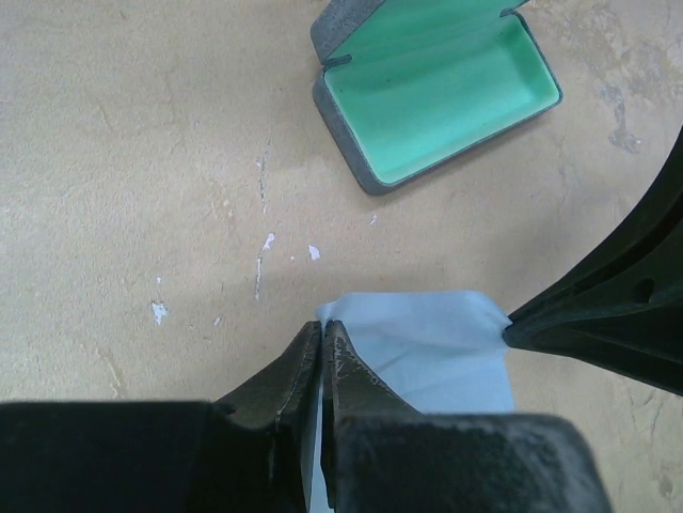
Question: how far is the spot at [539, 319] from the spot at [174, 176] in real life
[inches] Number only.
Answer: 6.6

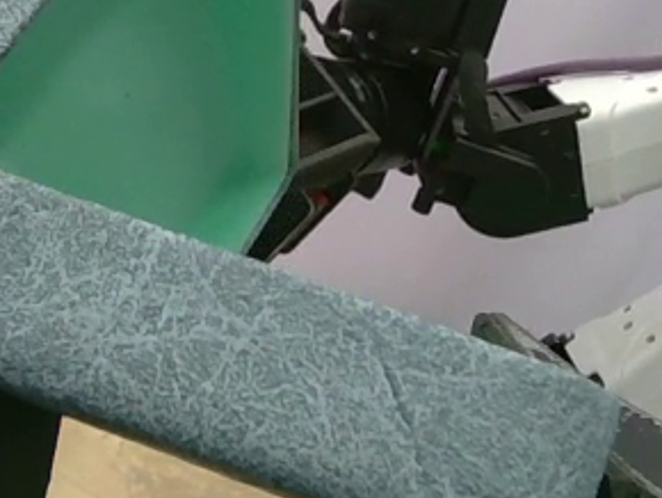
Question: how far is the spot at [106, 389] from the spot at [530, 405] in real life
[inches] Number only.
Answer: 1.4

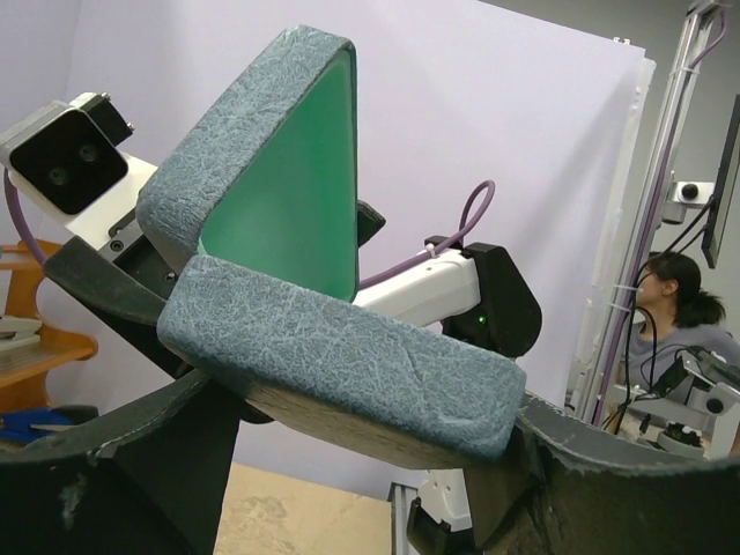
Question: how far is the spot at [322, 338] from the spot at [202, 385] in real life
[inches] Number only.
Answer: 1.8

